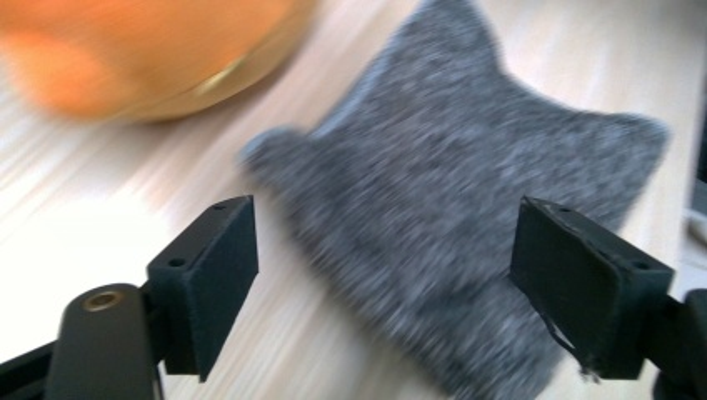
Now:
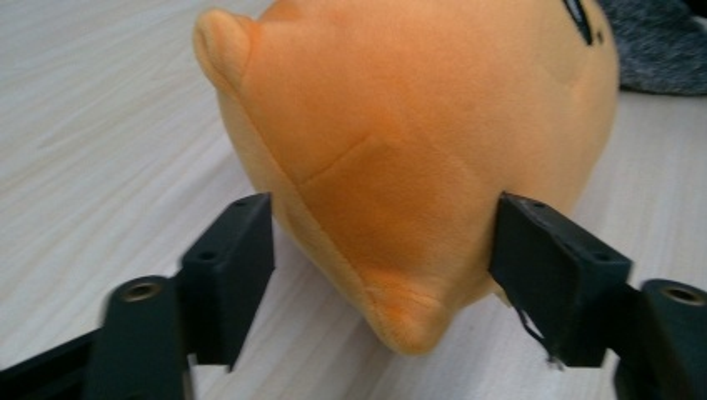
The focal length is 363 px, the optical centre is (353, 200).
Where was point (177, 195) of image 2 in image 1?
out of view
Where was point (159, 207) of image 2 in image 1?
out of view
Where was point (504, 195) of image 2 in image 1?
on the gripper
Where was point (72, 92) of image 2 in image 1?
out of view
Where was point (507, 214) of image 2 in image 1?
on the gripper
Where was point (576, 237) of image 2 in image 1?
on the gripper
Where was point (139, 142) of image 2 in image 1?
out of view
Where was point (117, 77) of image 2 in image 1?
out of view
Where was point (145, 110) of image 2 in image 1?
out of view
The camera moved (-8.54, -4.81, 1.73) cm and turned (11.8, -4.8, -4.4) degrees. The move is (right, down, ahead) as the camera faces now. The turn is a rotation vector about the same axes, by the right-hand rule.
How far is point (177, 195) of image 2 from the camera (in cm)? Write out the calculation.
In image 1: out of view, so can't triangulate
Estimated depth ≈ 18.1 cm
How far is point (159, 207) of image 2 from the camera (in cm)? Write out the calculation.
In image 1: out of view, so can't triangulate
Estimated depth ≈ 17.6 cm
